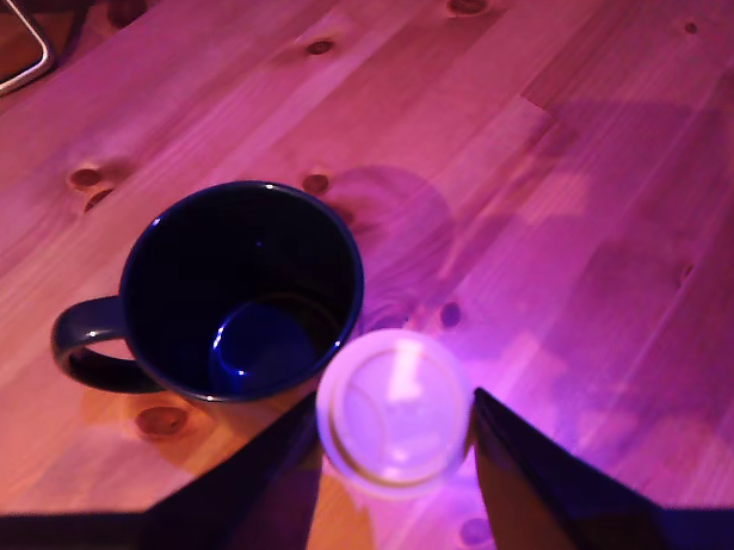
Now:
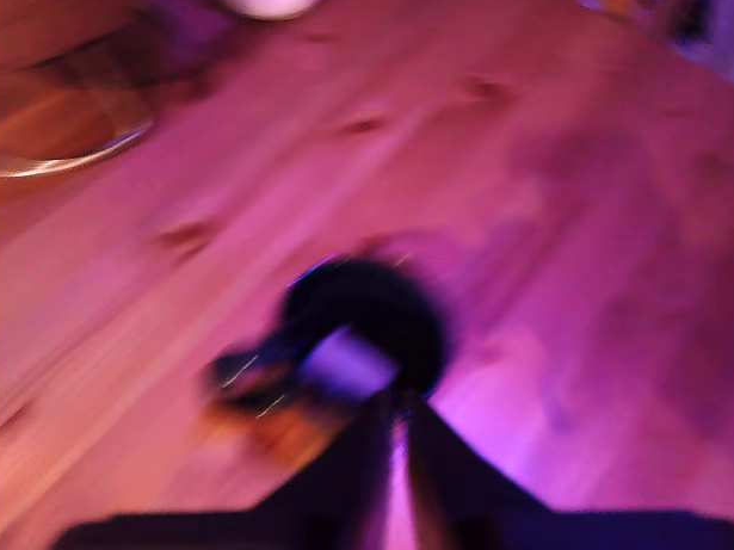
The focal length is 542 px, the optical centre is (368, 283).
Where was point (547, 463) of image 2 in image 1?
hidden
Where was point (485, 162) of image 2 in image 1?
[459, 88]
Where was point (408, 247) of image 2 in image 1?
[362, 188]
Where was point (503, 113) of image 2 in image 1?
[485, 30]
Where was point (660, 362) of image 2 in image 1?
[658, 327]
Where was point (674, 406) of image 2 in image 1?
[672, 380]
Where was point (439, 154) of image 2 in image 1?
[405, 79]
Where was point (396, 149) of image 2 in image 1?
[354, 73]
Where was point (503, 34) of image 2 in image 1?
out of view
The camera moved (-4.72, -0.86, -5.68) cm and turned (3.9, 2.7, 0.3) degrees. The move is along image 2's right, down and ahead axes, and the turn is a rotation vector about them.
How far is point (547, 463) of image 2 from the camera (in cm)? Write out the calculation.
In image 1: hidden, so can't triangulate
Estimated depth ≈ 30.9 cm
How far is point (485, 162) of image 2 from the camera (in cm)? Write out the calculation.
In image 1: (459, 88)
Lens distortion: small
Without the rotation = (459, 88) rotated by (-3.9, -2.7, -0.3) degrees = (430, 129)
Parallax in x = 430 - 485 = -55 px
Pixels from centre = 430 - 368 = 62 px
Depth = (focal length × move right - pixels from centre × move ahead) / parallax = (542 × (-4.72) - 62 × (-5.68)) / (-55) = (-2558.24 - (-352.16)) / (-55) = -2206.08 / (-55) = 40.1 cm
